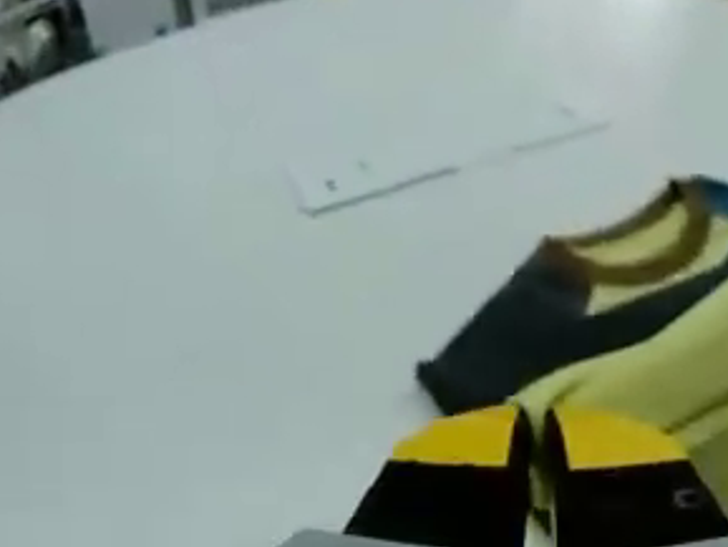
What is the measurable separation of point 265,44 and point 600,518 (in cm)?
75.9

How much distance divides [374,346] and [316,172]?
195 mm

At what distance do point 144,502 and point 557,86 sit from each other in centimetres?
51.1

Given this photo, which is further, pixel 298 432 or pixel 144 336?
pixel 144 336

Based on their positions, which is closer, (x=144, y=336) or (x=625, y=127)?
(x=144, y=336)

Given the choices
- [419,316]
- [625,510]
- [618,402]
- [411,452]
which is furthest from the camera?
[419,316]

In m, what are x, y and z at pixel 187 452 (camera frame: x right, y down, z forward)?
(-0.109, 0.105, 0.292)

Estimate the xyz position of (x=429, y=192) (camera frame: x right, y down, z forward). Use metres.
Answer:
(0.051, -0.063, 0.412)

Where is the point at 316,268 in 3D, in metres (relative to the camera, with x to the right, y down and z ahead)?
(-0.034, -0.003, 0.376)

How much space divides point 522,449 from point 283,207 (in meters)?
0.353

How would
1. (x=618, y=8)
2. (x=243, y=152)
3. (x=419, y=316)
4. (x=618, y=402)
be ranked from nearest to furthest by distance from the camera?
1. (x=618, y=402)
2. (x=419, y=316)
3. (x=243, y=152)
4. (x=618, y=8)

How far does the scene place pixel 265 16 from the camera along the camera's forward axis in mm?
811

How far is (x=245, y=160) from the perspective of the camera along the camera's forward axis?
1.621ft

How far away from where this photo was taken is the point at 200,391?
0.320 m

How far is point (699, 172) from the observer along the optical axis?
365 mm

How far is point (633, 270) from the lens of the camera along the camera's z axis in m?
0.309

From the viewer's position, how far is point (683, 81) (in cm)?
46.8

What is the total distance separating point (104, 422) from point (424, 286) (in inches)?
9.30

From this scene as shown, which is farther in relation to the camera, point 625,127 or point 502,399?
point 625,127

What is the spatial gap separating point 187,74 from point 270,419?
21.76 inches

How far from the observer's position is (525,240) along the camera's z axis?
1.166 feet

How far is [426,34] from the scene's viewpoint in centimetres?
64.6

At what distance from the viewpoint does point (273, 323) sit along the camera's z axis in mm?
348
